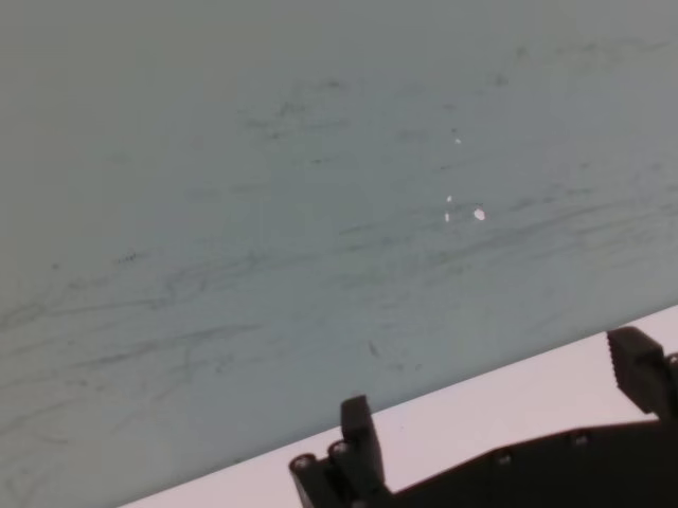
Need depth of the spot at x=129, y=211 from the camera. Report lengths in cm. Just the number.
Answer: 41.3
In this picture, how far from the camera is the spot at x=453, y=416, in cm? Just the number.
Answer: 44.7
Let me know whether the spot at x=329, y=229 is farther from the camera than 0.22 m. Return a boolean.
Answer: true
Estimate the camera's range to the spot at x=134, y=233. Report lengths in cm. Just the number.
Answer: 41.5
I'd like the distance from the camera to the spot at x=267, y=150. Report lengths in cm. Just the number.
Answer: 43.0
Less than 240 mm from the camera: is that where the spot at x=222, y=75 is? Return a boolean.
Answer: false
